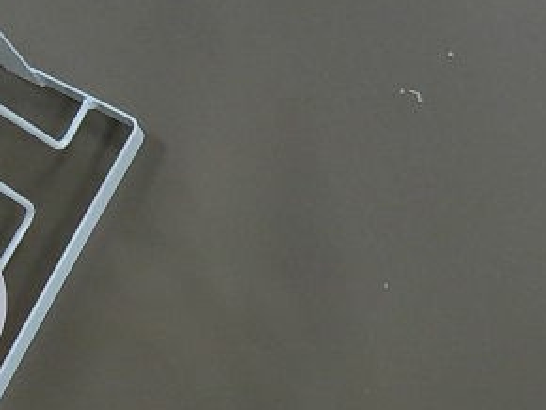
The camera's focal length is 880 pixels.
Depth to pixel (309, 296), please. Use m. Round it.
Approximately 0.39 m.
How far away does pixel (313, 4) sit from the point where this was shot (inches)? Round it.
I'd estimate 17 in.
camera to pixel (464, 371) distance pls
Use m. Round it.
0.38 m from the camera.
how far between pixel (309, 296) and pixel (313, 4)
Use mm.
I get 140 mm.
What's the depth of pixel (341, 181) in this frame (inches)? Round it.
Somewhere near 16 in.
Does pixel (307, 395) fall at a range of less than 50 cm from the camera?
yes
